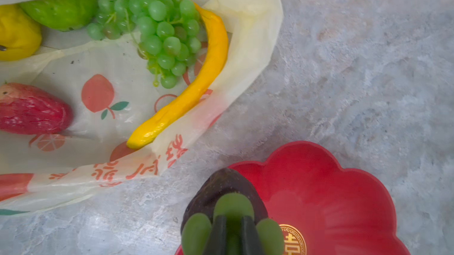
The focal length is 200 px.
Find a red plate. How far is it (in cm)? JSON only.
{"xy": [350, 212], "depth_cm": 24.5}
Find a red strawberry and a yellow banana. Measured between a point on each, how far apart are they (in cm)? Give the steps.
Red strawberry: pixel (26, 108), depth ~ 20.8 cm
Yellow banana: pixel (203, 79), depth ~ 23.6 cm
Offset in the image plane ~ 18.2 cm
Depth offset = 23.6 - 20.8 = 2.8 cm
Straight-line distance = sqrt(offset in the image plane**2 + depth offset**2) = sqrt(18.2**2 + 2.8**2) = 18.4 cm
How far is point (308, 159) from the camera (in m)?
0.23
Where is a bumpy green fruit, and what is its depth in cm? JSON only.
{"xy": [60, 9], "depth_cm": 21.5}
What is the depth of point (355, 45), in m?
0.29
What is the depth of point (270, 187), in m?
0.25
